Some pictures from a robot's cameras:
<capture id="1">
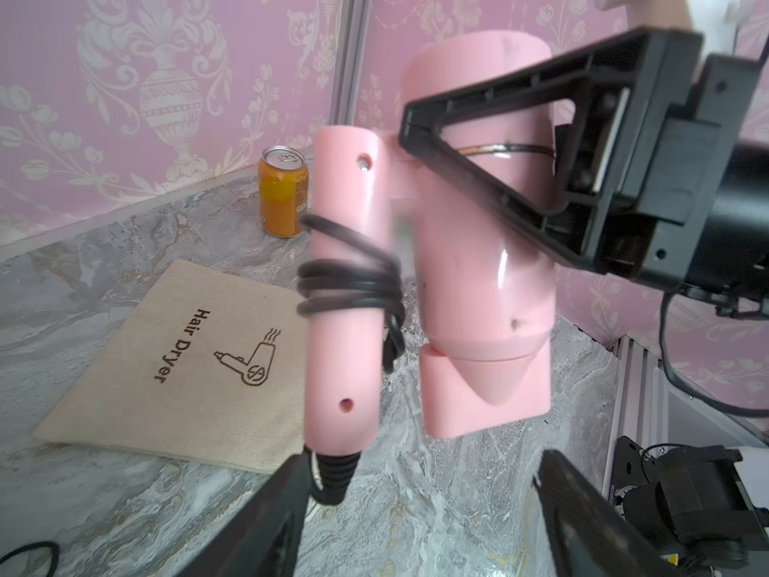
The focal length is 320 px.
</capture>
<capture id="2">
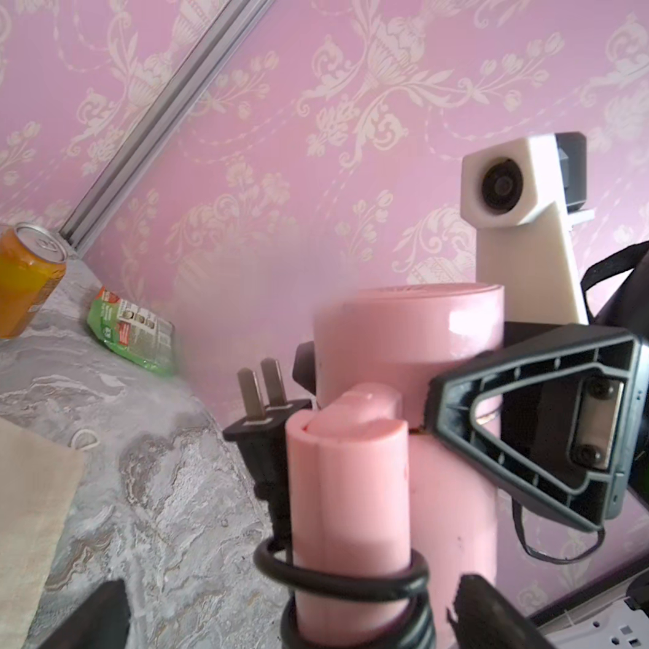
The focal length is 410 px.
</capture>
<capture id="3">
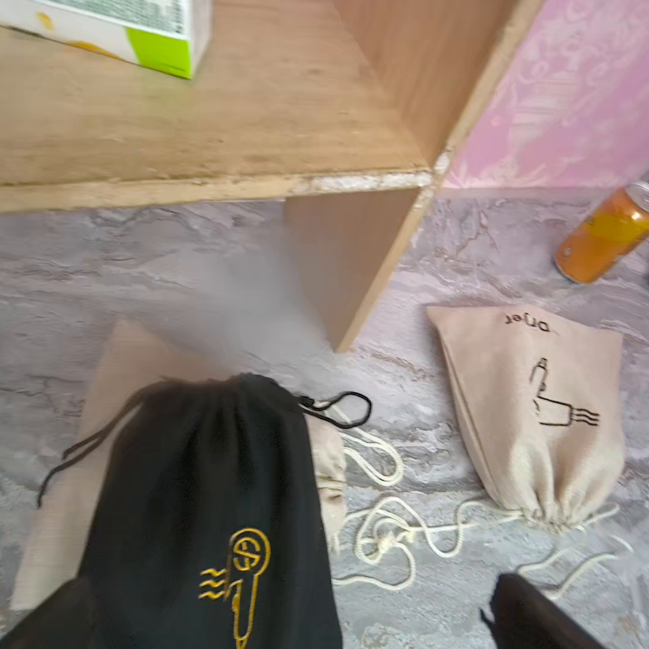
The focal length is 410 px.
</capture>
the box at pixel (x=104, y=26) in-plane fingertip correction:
10.3 cm left, 13.9 cm up
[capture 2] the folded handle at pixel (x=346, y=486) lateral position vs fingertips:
1.2 cm right
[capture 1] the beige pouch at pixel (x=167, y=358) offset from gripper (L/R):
27.8 cm left
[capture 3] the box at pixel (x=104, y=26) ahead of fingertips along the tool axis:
21.4 cm
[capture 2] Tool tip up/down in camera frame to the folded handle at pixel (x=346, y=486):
up
